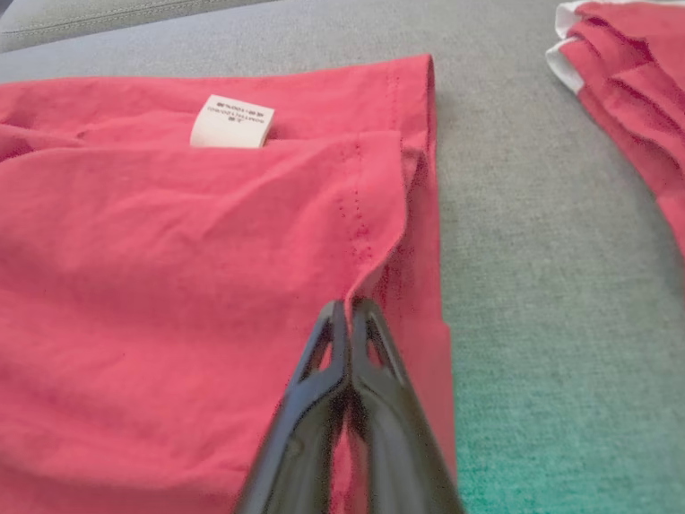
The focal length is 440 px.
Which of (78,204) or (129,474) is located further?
(78,204)

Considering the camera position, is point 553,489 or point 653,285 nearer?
point 553,489

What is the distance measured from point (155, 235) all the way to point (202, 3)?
45.3 centimetres

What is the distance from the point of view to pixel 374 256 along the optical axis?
0.110 metres

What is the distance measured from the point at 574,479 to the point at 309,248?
0.081 metres

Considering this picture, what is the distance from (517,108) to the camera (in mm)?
180

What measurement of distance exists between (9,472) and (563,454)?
0.134 meters

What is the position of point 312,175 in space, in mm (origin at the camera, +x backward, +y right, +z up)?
(-119, -8, 22)

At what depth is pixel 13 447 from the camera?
4.19 inches

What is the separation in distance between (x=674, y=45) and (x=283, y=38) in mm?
194

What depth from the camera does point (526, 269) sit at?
134 millimetres

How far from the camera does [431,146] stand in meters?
0.167

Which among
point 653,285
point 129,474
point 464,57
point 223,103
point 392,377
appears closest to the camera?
point 392,377

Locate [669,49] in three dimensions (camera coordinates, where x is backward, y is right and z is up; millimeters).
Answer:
(-136, 104, 66)

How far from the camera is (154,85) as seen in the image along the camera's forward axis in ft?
0.634

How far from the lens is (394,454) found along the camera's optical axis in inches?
2.49

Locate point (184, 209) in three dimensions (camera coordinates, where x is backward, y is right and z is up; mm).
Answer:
(-125, -45, 13)

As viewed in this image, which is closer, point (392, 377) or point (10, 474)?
point (392, 377)

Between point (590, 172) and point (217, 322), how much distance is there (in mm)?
134

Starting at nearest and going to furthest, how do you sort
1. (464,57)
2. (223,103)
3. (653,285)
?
(653,285) < (223,103) < (464,57)

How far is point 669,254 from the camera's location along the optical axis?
0.434 feet

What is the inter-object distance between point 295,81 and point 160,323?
0.387 ft

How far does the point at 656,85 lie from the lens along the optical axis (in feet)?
0.458
